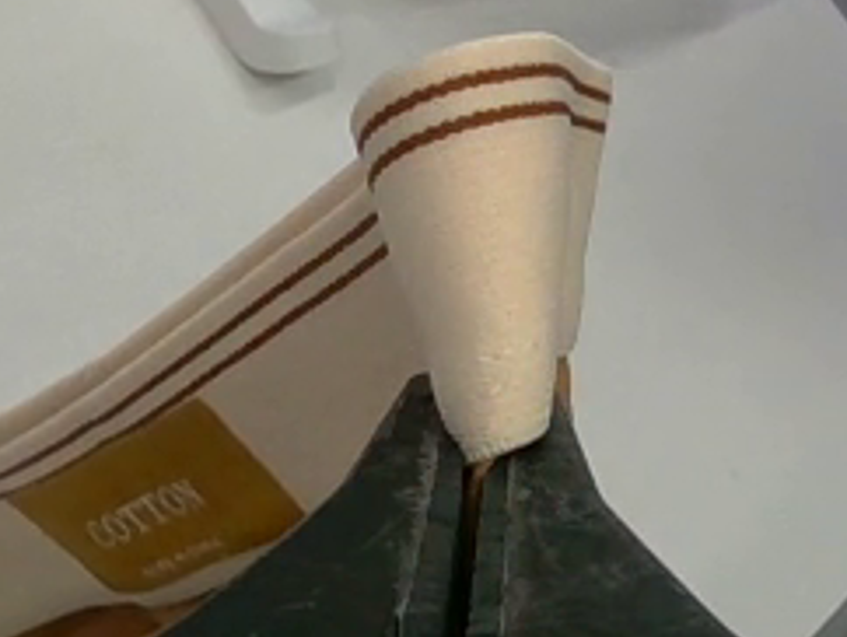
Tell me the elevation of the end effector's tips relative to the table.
The drop is 26.4 cm.
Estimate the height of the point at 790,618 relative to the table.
Its height is 0.0 cm.
